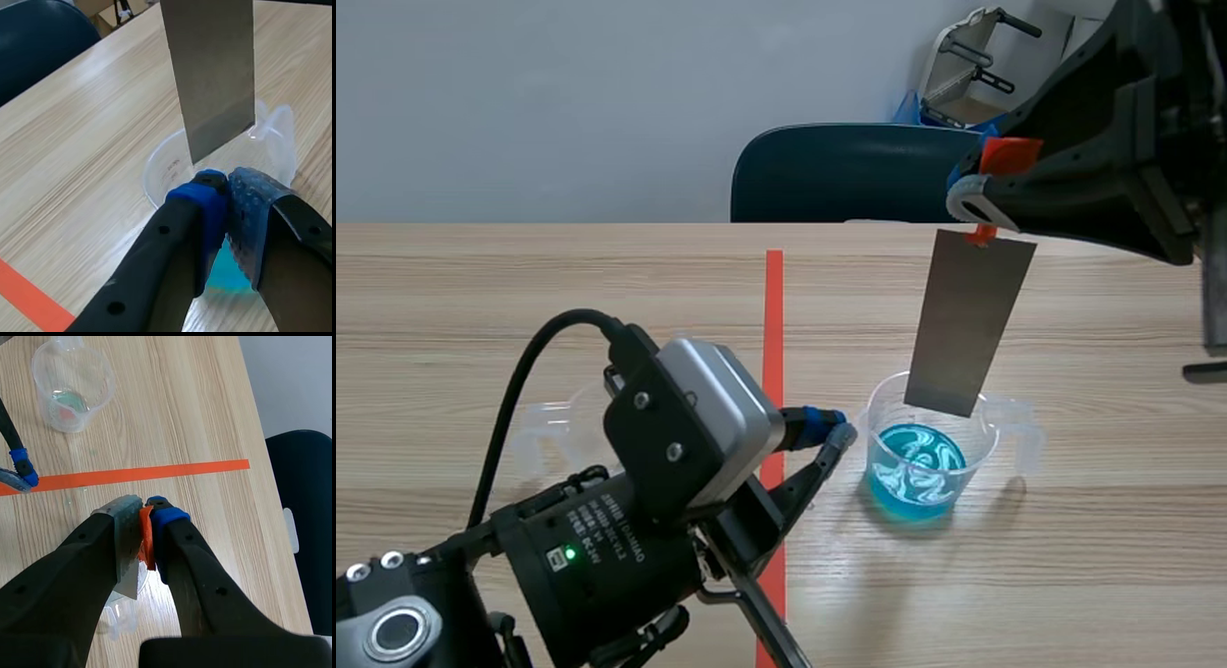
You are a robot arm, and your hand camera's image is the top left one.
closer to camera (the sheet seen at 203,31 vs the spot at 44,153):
sheet seen at 203,31
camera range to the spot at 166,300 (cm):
7.3
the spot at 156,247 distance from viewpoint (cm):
7.7
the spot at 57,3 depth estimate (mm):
683
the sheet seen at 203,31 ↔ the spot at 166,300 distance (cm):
12.0
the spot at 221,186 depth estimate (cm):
9.6
